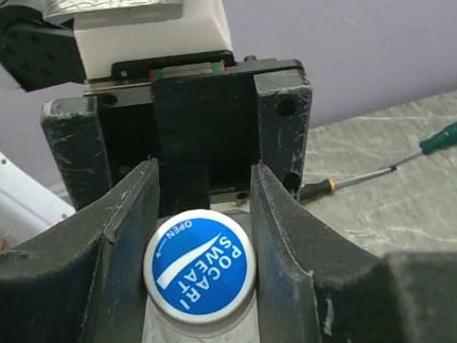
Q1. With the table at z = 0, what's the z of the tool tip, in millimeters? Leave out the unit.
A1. 456

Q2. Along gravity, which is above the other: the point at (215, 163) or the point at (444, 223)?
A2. point at (215, 163)

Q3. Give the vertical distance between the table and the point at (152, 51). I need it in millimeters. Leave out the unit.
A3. 473

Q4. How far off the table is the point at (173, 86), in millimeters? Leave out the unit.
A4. 463

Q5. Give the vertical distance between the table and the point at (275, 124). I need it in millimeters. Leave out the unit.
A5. 442

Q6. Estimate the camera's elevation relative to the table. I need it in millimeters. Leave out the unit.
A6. 563

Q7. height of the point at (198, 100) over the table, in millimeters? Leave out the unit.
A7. 453

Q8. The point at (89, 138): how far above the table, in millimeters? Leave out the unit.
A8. 460

